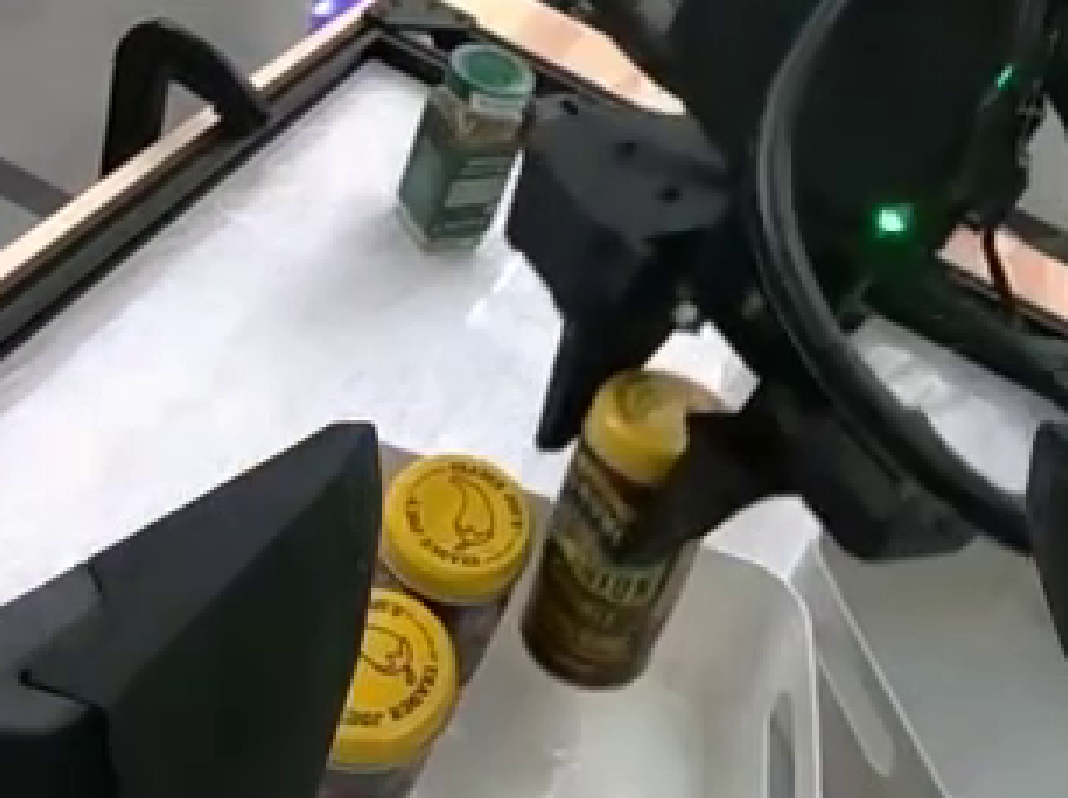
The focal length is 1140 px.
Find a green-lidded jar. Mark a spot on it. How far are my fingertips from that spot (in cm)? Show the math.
Where the fingertips would meet: pixel (718, 481), depth ≈ 11.0 cm
Green-lidded jar: pixel (467, 145), depth ≈ 58.8 cm
Ahead = object depth − fingertip depth = 58.8 − 11.0 = 47.8 cm
Right of the fingertips ≈ -8.5 cm
Down from the fingertips ≈ -9.0 cm
Total distance = √(ahead² + right² + down²) = √(47.8² + (-8.5)² + (-9.0)²) = 49.4 cm
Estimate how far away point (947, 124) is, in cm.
21.8
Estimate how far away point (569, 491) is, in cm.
37.0
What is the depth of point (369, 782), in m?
0.305
